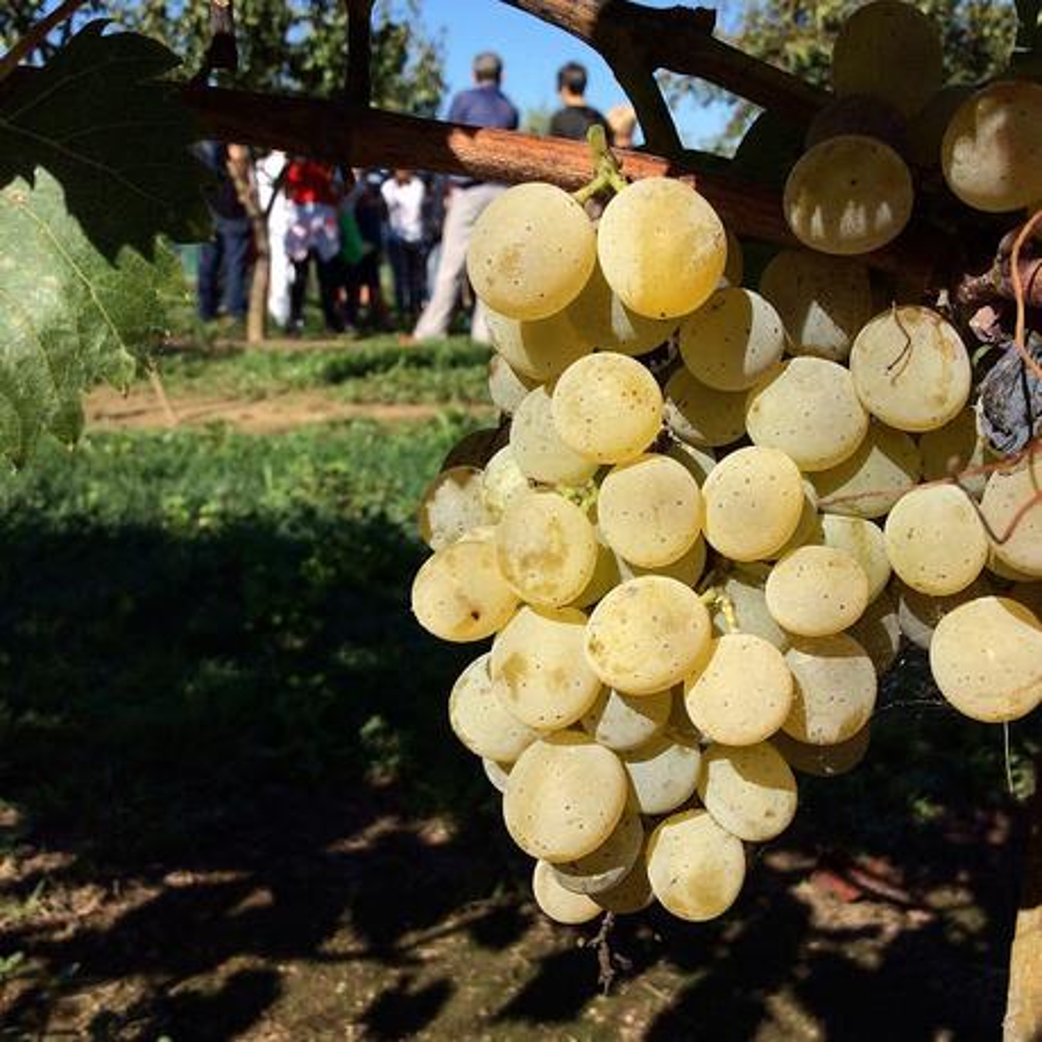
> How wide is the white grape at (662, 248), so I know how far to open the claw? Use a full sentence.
For the white grape at (662, 248), the width is 1.6 cm.
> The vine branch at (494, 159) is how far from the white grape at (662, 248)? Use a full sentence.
Measured in 3D, the distance from the white grape at (662, 248) to the vine branch at (494, 159) is 2.5 cm.
